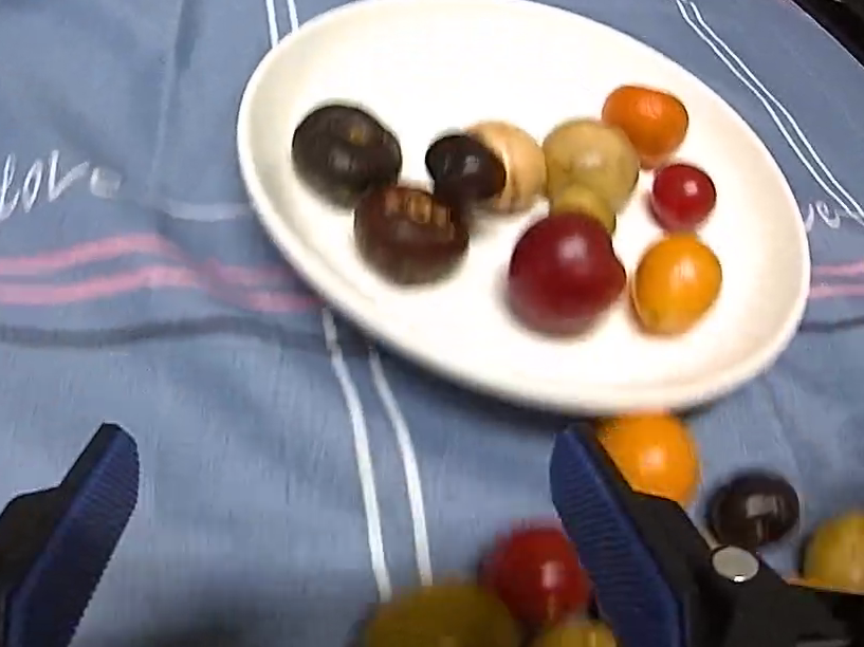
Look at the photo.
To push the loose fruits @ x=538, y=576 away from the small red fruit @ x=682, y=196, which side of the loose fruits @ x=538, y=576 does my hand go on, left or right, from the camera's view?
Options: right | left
right
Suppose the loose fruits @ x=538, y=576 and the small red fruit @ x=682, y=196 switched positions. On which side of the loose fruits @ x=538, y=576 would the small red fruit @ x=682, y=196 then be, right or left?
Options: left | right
left
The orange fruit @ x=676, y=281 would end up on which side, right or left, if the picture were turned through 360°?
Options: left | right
right
